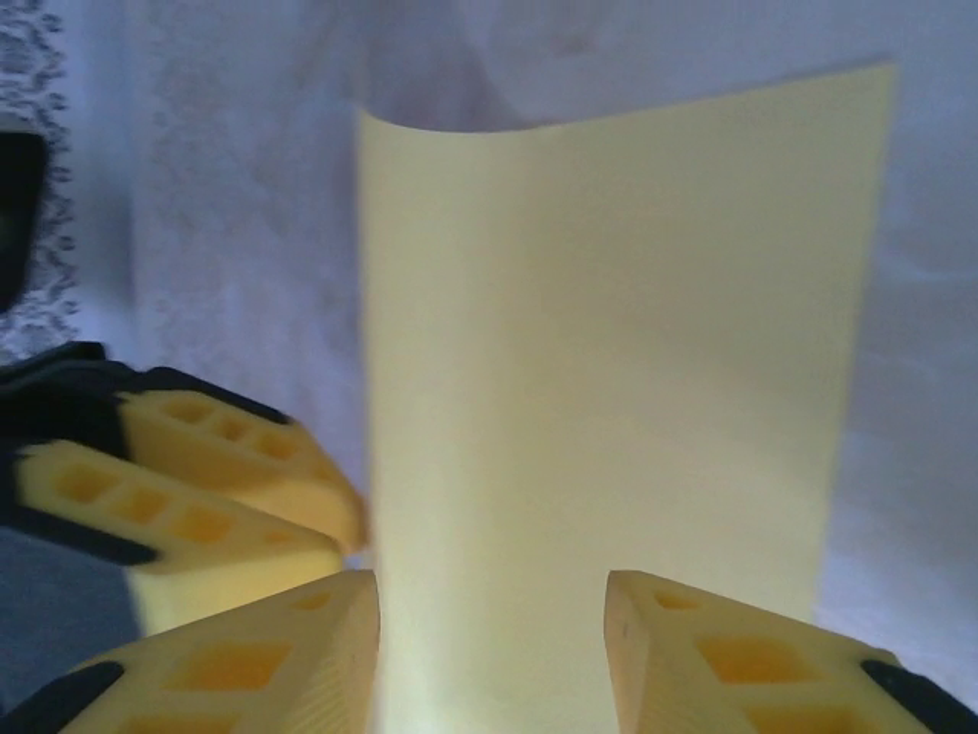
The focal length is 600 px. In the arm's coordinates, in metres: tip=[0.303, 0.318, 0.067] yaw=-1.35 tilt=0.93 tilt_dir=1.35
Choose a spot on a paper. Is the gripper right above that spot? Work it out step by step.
Paper: at (612, 306)
Spot straight below the gripper: (693, 520)
Gap right in the image ~ -0.021 m
Gap up in the image ~ 0.046 m
Image right, in the arm's axes = (cos(yaw), sin(yaw)) = (cos(-1.35), sin(-1.35)) = (0.219, -0.976)
Image up, in the arm's axes = (-sin(yaw), cos(yaw)) = (0.976, 0.219)
Move = gap right * image right + gap up * image up = -0.021 * (0.219, -0.976) + 0.046 * (0.976, 0.219) = (0.040, 0.031) m
New position = tip + move = (0.303, 0.318) + (0.040, 0.031) = (0.343, 0.349) m
Length of the move = sqrt(0.040**2 + 0.031**2) = 0.051 m
Lined up (within 0.02 m)? 0.051 >= 0.02, so no
